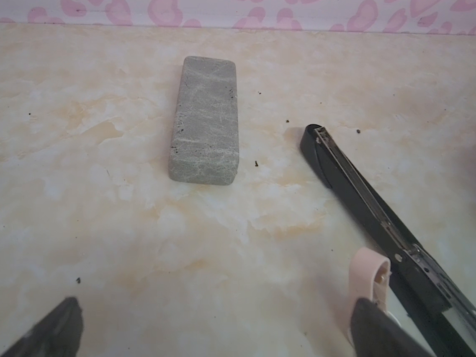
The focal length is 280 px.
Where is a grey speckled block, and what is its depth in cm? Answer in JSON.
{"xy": [203, 159], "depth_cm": 25.5}
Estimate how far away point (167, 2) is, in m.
0.471
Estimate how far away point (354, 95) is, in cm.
40.0
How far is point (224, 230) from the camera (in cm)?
25.3
